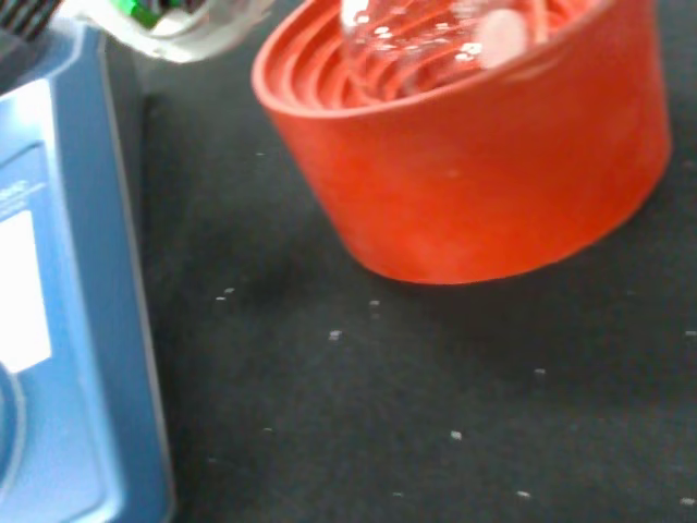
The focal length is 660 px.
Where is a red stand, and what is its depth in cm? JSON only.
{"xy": [479, 153], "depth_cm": 13.2}
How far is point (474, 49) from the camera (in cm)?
14.4
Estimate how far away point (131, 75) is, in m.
0.307
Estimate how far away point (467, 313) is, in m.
0.150
